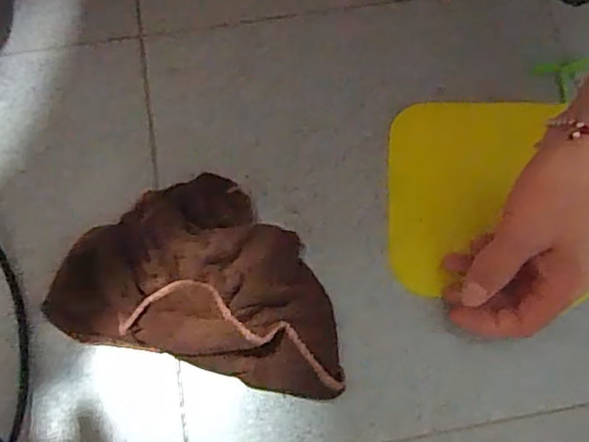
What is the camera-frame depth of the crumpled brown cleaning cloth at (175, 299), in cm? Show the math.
Opposite edges: (43, 301), (345, 381)
Real span parallel to the image plane: about 18.8 cm
Apparent span = sqrt((345 - 43)^2 + (381 - 301)^2) = 312 px
Focal length: about 590 px
Depth = focal length * real span / apparent span = 590 * 18.8 / 312 = 35.6 cm
